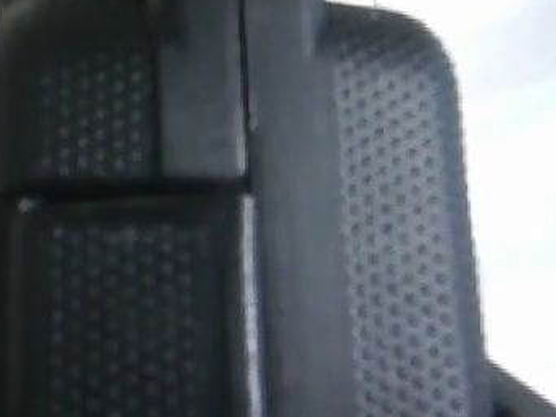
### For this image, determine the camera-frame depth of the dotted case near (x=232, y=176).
about 8.6 cm

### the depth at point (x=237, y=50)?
about 8.8 cm

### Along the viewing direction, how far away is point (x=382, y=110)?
about 9.1 cm

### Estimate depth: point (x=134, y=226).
about 8.2 cm

